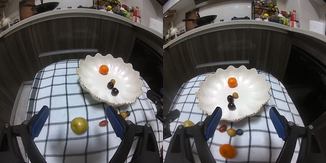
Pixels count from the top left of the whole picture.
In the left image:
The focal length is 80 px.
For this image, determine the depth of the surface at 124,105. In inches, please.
About 9.8 in.

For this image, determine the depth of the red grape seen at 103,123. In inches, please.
About 7.8 in.

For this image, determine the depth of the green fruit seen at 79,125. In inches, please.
About 6.6 in.

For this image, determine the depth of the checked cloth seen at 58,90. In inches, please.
About 11.4 in.

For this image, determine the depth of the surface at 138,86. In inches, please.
About 10.0 in.

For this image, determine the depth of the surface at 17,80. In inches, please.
About 28.2 in.

